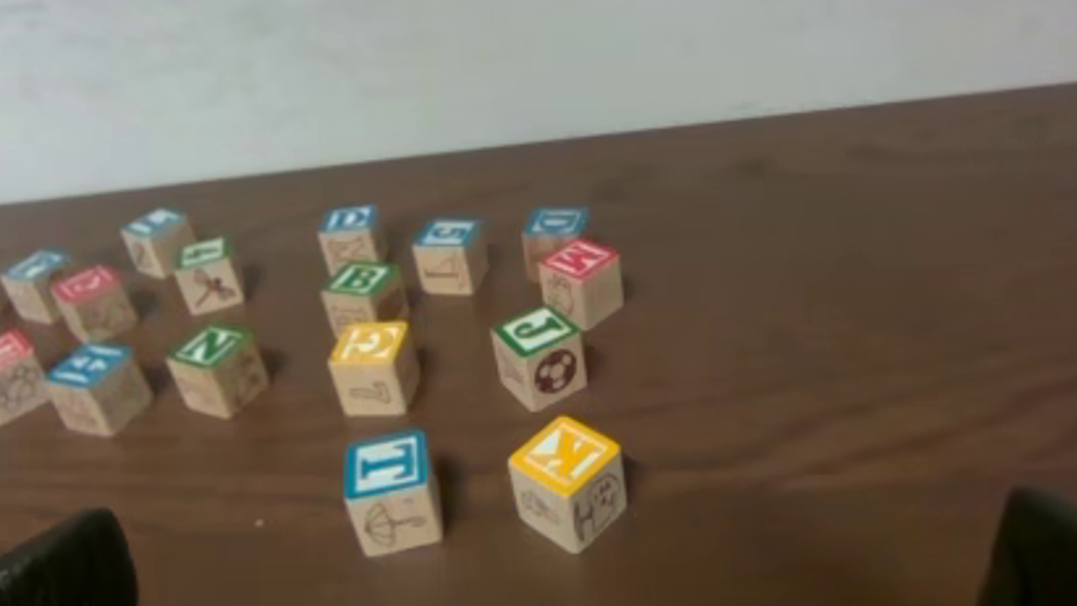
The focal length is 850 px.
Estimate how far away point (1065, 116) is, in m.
0.551
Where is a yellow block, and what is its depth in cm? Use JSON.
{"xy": [567, 449], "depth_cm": 30.4}
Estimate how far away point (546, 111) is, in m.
0.611
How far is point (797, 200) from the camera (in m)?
0.501
